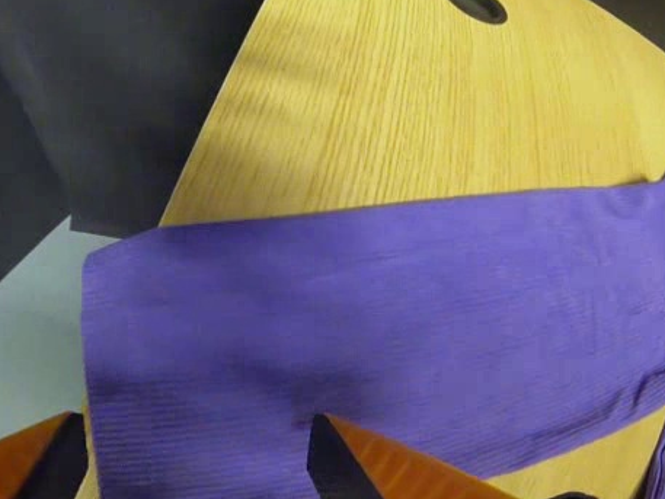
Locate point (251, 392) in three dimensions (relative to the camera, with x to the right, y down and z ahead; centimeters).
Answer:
(-2.9, 6.2, 16.9)

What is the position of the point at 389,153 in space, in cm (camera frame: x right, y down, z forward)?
(3.0, -5.4, 23.0)

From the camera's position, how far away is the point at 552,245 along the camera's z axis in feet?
0.793

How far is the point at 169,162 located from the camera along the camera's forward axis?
803 millimetres

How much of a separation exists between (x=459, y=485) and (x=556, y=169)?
0.774ft

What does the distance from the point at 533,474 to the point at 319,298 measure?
5.92 inches

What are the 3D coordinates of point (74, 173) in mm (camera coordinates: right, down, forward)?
(-489, -170, 787)

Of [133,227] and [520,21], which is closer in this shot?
[520,21]

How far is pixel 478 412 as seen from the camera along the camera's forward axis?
196mm

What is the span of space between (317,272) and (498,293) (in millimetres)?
93

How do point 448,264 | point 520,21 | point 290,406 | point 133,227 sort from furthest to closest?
point 133,227
point 520,21
point 448,264
point 290,406

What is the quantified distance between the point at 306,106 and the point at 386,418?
0.554ft

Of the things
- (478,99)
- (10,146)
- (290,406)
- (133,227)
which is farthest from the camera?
(133,227)

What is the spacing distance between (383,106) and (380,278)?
0.106 meters

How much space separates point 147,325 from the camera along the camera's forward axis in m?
0.166

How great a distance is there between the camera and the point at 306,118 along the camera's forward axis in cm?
22.3

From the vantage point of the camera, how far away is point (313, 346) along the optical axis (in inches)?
7.22

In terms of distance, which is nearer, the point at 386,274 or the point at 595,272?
the point at 386,274

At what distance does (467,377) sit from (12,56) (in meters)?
0.703

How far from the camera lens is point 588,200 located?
0.266 meters

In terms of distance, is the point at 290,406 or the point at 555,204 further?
the point at 555,204

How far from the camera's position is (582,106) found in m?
0.310

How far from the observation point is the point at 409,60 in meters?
0.258
